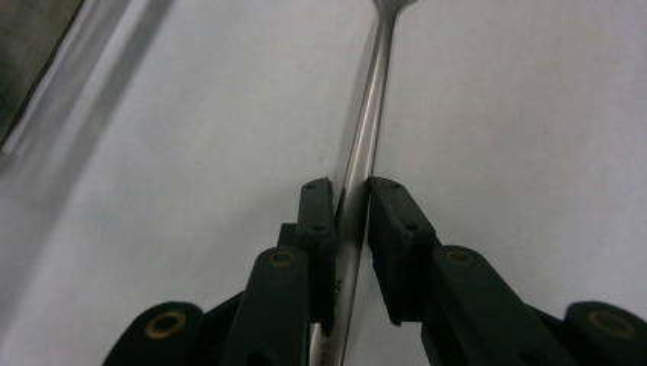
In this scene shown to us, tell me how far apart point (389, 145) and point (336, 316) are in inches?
2.27

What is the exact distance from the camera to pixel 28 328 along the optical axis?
10.6 cm

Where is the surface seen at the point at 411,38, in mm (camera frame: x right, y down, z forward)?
(31, -50, 115)

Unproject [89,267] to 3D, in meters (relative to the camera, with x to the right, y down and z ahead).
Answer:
(-0.077, 0.028, 0.108)

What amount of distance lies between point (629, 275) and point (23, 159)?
0.686 feet

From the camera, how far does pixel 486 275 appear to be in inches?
2.43

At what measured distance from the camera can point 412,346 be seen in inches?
4.35

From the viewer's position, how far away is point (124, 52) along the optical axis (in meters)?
0.11

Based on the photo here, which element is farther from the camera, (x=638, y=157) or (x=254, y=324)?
(x=638, y=157)

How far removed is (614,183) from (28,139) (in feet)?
0.66

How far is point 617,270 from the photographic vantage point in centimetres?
11.4

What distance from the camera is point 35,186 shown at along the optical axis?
0.11 meters

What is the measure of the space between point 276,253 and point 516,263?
0.293 ft

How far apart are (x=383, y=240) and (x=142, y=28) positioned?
106mm

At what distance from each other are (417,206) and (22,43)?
0.12 meters

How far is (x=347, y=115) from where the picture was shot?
0.11 meters

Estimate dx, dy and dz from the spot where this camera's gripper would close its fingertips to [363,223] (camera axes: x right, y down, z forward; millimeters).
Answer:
(2, 4, -17)

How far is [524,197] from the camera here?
11.4cm

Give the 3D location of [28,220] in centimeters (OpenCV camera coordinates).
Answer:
(-9.7, 1.2, 10.8)

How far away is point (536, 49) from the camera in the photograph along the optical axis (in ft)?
0.38

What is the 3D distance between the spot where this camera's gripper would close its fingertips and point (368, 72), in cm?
4.6

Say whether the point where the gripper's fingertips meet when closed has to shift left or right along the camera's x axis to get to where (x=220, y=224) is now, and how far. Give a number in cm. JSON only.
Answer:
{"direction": "left", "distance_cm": 4.4}

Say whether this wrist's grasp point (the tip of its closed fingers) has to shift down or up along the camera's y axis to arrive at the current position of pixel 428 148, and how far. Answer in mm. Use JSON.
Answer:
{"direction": "up", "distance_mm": 19}
